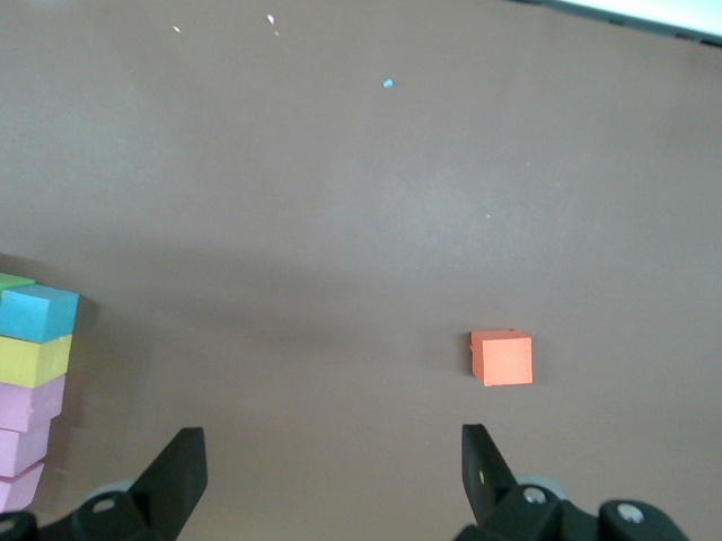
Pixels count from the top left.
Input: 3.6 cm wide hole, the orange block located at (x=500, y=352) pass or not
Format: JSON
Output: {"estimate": false}
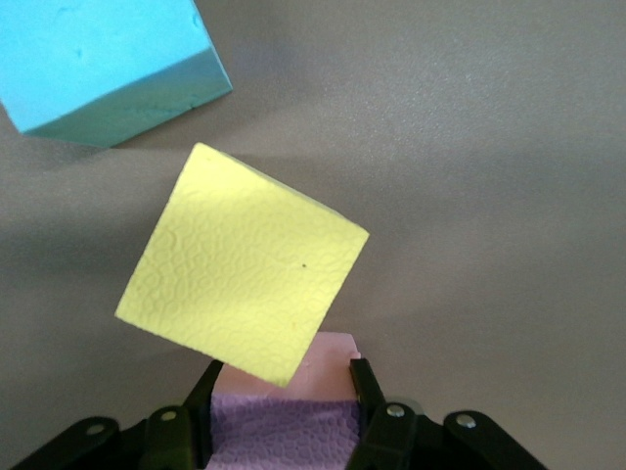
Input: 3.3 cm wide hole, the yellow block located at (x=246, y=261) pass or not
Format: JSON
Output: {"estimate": false}
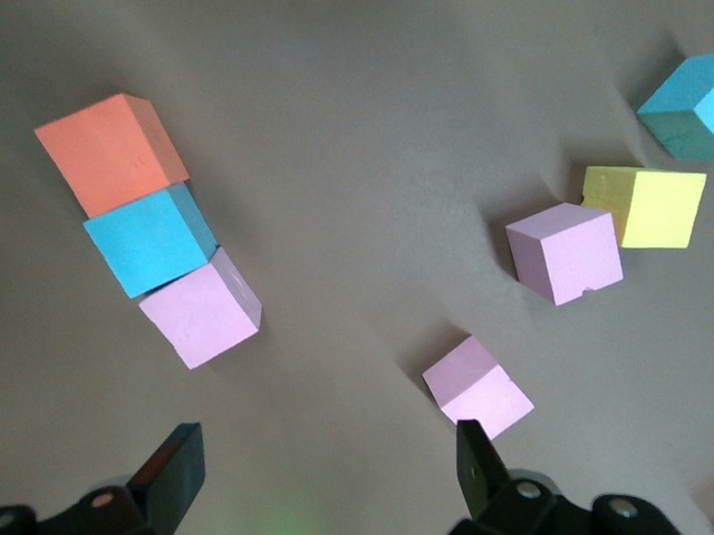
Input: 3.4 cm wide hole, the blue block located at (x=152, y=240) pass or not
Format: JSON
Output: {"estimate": false}
